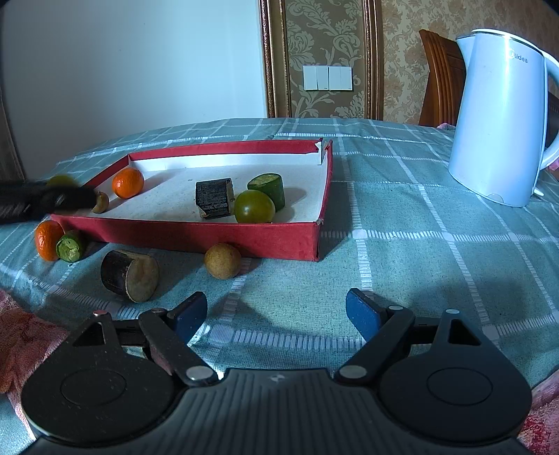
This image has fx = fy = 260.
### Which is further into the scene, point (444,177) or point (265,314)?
Looks like point (444,177).

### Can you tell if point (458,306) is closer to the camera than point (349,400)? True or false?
False

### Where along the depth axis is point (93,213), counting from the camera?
Roughly 27.5 cm.

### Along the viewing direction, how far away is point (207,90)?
Its depth is about 81.8 cm.

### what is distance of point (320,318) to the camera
Depth: 15.2 cm.

